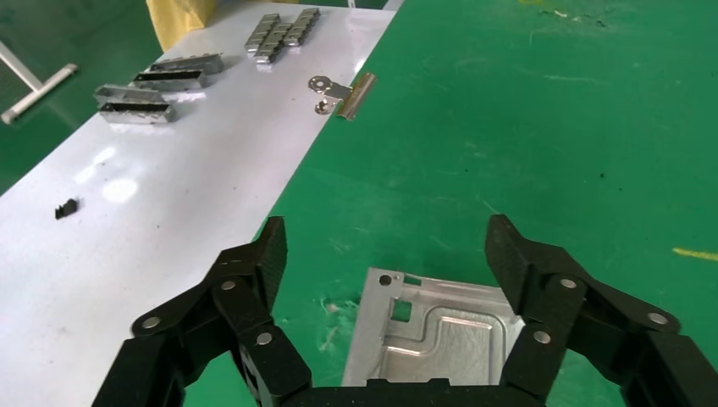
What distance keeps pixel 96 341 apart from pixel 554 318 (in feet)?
1.60

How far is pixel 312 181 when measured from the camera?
343 mm

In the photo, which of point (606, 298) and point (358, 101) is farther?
point (358, 101)

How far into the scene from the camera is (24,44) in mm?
2430

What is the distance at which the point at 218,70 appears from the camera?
678 millimetres

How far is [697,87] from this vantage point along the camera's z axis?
35.6 centimetres

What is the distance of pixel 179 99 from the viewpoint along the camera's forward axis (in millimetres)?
651

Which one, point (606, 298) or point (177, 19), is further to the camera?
point (177, 19)

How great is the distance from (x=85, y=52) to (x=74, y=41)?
19.6 cm

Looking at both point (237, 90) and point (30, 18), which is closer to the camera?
point (237, 90)

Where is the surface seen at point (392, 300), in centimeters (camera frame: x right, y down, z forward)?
(2.3, 6.6, 26.3)

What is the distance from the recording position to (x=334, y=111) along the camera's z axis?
1.303 feet

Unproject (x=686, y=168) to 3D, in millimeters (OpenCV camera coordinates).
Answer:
(273, -33, 305)

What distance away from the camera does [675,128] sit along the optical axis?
1.085ft

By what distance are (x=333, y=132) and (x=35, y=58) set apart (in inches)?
116.55

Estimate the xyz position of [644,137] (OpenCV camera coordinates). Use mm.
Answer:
(256, -63, 328)

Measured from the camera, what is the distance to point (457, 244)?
288 mm

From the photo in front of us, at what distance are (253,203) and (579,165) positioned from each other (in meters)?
0.38

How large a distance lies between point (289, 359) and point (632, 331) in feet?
0.29

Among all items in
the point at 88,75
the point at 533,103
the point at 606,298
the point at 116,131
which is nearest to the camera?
the point at 606,298

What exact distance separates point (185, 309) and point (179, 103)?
25.17 inches

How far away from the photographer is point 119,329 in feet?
1.37

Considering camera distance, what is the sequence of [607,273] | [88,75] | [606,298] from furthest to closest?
[88,75]
[607,273]
[606,298]
